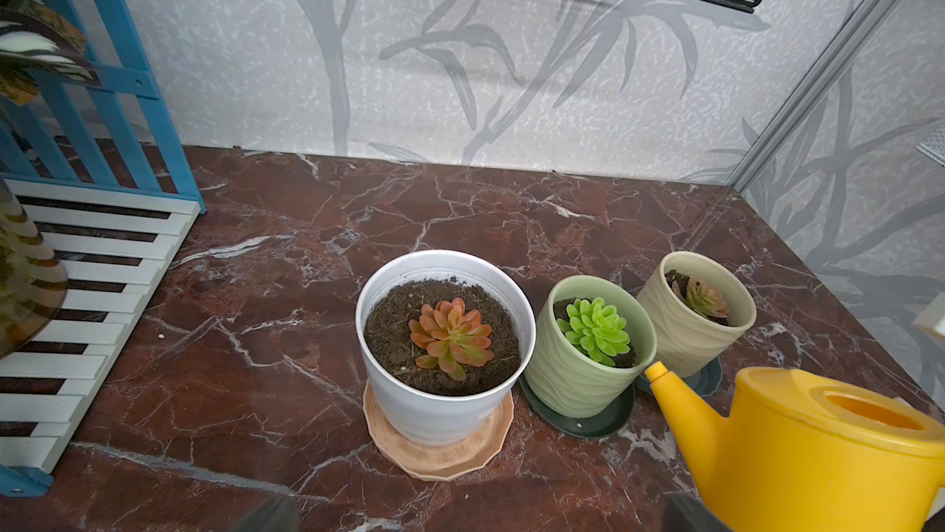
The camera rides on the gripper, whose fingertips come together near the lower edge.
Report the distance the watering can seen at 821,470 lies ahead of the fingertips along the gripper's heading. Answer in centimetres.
7.6cm
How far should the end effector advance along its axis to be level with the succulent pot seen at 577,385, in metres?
0.202m
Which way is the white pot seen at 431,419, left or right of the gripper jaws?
left
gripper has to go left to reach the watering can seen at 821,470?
no
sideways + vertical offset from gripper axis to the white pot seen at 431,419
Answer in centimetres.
left 3.0cm, then down 9.3cm
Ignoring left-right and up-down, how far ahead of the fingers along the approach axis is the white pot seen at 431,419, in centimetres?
13.1cm
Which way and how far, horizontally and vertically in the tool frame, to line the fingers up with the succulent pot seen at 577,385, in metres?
right 0.089m, then down 0.124m
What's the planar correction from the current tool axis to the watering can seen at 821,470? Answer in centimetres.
right 18.1cm, then down 7.4cm
